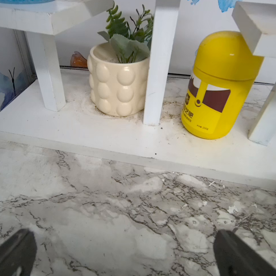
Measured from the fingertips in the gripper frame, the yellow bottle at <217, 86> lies 10.8 cm right, 3.1 cm up and 15.3 cm forward.
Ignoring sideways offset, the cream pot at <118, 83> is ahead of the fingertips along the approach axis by 19.8 cm.
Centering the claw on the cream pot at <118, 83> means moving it 0.7 cm left and 2.3 cm up.
